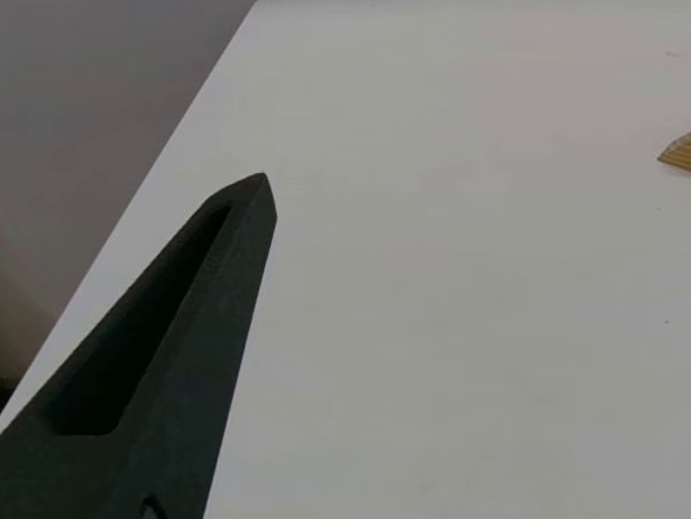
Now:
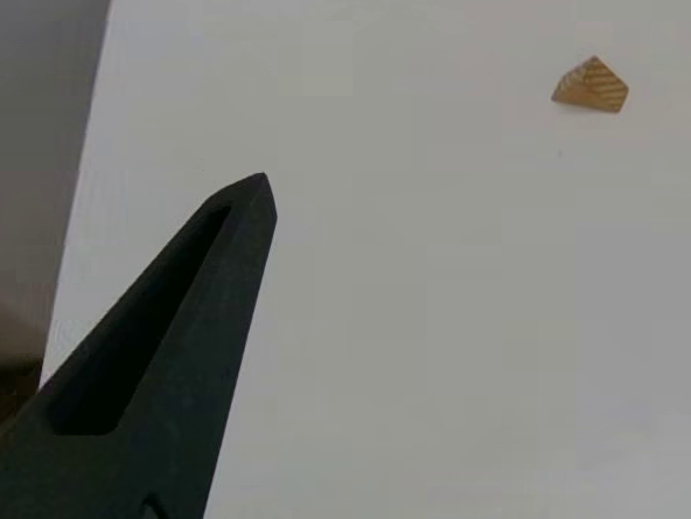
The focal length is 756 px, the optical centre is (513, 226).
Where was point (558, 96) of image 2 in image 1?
[665, 157]
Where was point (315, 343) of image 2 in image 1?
[358, 335]
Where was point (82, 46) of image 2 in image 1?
[204, 62]
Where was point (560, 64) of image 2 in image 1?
[671, 132]
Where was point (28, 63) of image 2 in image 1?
[151, 68]
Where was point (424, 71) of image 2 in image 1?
[530, 115]
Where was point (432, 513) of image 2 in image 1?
out of view
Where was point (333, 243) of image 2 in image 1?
[401, 246]
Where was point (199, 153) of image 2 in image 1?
[288, 146]
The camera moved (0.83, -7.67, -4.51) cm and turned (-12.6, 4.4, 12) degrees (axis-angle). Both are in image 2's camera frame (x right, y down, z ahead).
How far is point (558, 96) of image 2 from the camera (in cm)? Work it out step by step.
Same point in image 1: (665, 157)
Lens distortion: small
With the camera's turn undone = (665, 157) rotated by (12.6, -4.4, -12) degrees = (576, -40)
Parallax in y = -40 - 96 = -136 px
Pixels from centre = -40 - 226 = -266 px
Depth = (focal length × move down - pixels from centre × move ahead) / parallax = (756 × (-7.67) - (-266) × (-4.51)) / (-136) = (-5798.52 - 1199.66) / (-136) = -6998.18 / (-136) = 51.5 cm
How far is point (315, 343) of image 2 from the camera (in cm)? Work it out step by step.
Same point in image 1: (358, 335)
Lens distortion: small
With the camera's turn undone = (358, 335) rotated by (12.6, -4.4, -12) degrees = (308, 206)
Parallax in y = 206 - 343 = -137 px
Pixels from centre = 206 - 226 = -20 px
Depth = (focal length × move down - pixels from centre × move ahead) / parallax = (756 × (-7.67) - (-20) × (-4.51)) / (-137) = (-5798.52 - 90.2) / (-137) = -5888.72 / (-137) = 43.0 cm
